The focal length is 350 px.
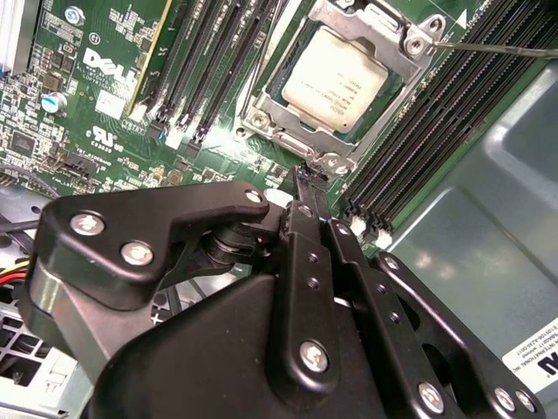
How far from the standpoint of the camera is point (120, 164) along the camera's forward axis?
7.82 inches

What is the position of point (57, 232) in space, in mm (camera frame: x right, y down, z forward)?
(-41, 5, 64)

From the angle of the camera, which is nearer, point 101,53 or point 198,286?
point 101,53

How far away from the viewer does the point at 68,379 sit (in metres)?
0.17

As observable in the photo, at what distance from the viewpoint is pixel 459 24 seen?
0.16m

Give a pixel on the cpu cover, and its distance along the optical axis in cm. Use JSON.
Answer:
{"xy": [366, 22], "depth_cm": 15.5}

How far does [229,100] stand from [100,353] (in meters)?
0.14

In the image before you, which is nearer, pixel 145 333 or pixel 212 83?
pixel 145 333

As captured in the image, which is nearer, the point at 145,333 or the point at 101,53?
the point at 145,333

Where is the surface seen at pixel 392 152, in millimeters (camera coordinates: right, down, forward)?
(66, -32, 198)

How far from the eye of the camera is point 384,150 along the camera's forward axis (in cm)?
19.3

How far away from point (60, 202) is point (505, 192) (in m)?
0.18

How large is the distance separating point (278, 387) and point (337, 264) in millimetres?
54

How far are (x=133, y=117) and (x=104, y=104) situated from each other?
30 millimetres

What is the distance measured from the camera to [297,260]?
0.09 m

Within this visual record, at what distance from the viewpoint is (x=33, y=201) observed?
22.4cm

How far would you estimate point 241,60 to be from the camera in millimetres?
169

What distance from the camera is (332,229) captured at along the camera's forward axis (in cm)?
12.6

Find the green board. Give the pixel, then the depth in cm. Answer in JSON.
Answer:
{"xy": [114, 130], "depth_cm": 18.8}

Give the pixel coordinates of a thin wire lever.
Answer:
[497, 50]
